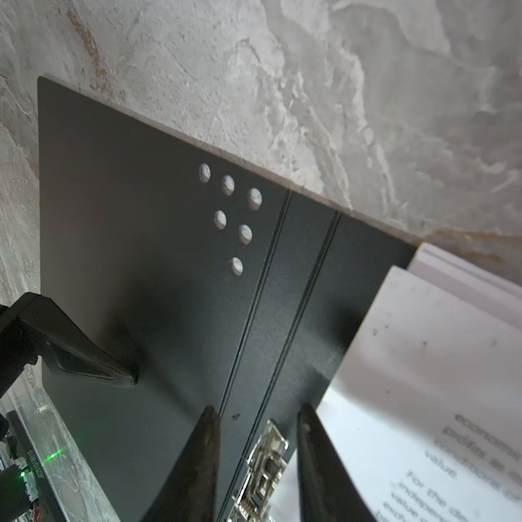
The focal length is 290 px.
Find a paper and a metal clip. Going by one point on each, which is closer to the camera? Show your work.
Paper: at (474, 425), depth: about 8.4 cm
Metal clip: at (266, 461), depth: about 13.2 cm
Depths: 8.4 < 13.2
Answer: paper
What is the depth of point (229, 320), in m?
0.138
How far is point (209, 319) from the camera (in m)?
0.146
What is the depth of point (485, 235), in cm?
7.7
